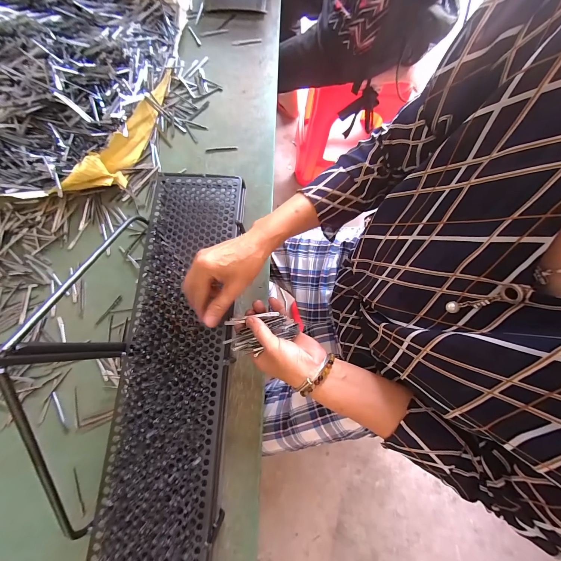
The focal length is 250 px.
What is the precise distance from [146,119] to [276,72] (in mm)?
310

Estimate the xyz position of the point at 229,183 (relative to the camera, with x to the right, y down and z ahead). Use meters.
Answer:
(-0.086, -0.166, 0.433)

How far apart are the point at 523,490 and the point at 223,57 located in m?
0.882

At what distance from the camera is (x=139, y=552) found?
0.996ft

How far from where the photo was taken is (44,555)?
373mm

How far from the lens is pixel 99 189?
0.509m

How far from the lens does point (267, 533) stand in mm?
867

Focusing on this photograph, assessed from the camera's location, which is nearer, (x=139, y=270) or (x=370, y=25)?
(x=139, y=270)

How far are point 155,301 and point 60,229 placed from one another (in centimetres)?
29.7

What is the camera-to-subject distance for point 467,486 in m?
0.260

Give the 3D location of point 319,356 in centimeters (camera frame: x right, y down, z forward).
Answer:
(4.8, 9.2, 30.7)

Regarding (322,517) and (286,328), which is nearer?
(286,328)

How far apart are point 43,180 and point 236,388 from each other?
517 mm

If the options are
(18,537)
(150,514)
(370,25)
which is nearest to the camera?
(150,514)

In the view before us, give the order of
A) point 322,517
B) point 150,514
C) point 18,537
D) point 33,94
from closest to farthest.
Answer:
point 150,514
point 18,537
point 33,94
point 322,517

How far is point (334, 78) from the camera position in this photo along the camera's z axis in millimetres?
736

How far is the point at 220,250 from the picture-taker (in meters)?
0.301

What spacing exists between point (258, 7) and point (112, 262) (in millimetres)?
716

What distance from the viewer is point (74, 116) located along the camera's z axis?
0.501 metres

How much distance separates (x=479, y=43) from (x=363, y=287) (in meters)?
0.239

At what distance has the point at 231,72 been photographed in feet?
1.952

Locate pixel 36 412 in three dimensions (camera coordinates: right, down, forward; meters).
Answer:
(-0.394, 0.213, 0.409)

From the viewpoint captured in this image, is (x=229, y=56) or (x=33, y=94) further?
(x=229, y=56)
